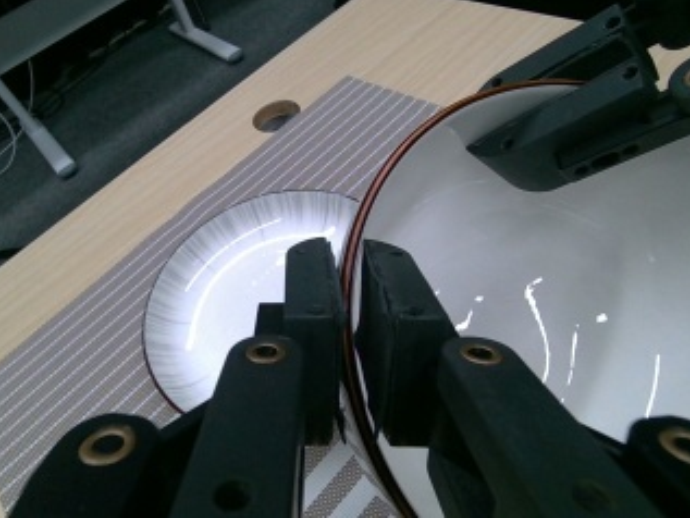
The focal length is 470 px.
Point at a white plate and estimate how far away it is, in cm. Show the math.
Position in the image: (223, 273)
Edge pixels: (151, 369), (312, 192)
Size in pixels = sqrt((312 - 151)**2 + (369 - 192)**2) = 239 px
True size ~ 16.7 cm
Depth = focal length * true size / size in pixels = 470 * 16.7 / 239 = 32.8 cm
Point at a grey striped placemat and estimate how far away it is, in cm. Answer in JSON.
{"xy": [72, 377], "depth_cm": 34.4}
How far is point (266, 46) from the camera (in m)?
1.886
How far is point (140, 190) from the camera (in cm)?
45.8
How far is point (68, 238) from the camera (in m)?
0.442
